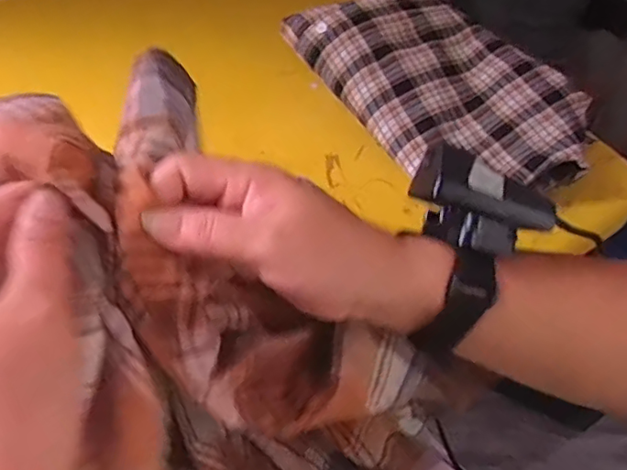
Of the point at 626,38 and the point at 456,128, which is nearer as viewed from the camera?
the point at 456,128

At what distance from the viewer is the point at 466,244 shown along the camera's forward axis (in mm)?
267

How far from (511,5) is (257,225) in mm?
1297

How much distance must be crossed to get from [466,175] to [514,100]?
30.7 cm

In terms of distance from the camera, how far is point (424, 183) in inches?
10.92

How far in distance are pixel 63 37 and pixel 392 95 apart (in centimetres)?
42.4

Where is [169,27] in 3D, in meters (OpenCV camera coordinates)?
(-0.184, -0.264, 0.716)

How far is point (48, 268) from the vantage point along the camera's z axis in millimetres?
226

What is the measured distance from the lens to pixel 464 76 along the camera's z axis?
55.9 cm

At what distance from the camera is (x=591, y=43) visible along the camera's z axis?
131.6cm

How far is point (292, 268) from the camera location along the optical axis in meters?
0.251

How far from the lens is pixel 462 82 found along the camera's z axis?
55.2 cm

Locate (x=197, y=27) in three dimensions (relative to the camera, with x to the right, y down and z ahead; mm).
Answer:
(-150, -268, 726)

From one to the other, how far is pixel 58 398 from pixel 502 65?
500 mm

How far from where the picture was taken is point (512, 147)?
0.503 m

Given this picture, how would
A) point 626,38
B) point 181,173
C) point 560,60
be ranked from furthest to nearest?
point 560,60 → point 626,38 → point 181,173

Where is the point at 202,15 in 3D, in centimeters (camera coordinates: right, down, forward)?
(-14.2, -28.2, 71.9)

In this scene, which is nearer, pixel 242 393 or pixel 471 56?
pixel 242 393

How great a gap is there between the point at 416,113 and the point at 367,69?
69 millimetres

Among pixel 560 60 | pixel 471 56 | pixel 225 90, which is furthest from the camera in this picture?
pixel 560 60

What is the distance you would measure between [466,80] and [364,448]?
36.1 cm

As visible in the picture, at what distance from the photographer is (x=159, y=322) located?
0.258m

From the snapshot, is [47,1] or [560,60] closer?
[47,1]
